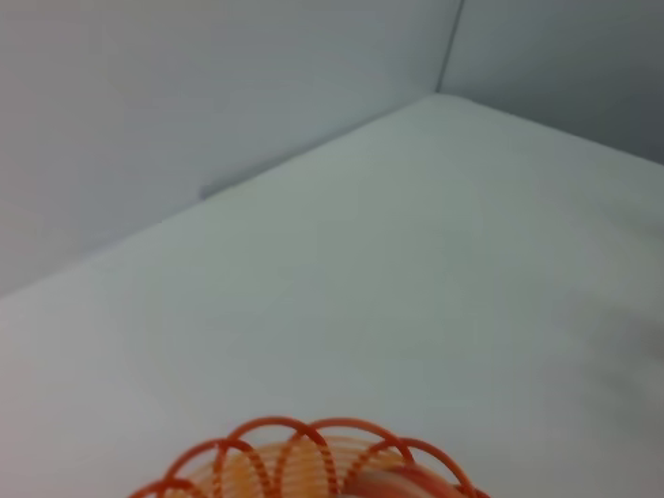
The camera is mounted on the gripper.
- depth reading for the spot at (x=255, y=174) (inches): 24.9
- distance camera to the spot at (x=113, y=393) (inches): 15.6
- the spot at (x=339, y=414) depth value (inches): 16.1
